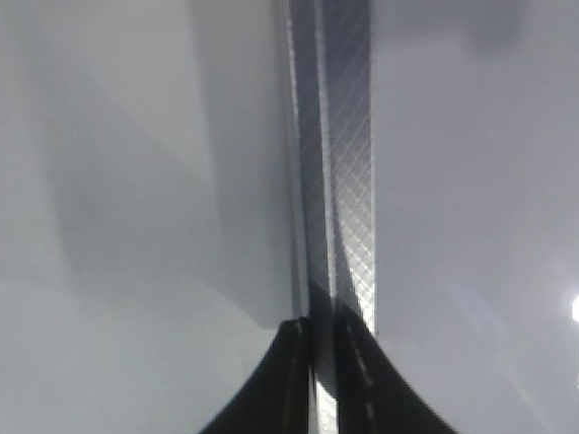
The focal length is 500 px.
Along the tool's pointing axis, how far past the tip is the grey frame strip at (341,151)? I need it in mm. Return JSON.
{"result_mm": 7}

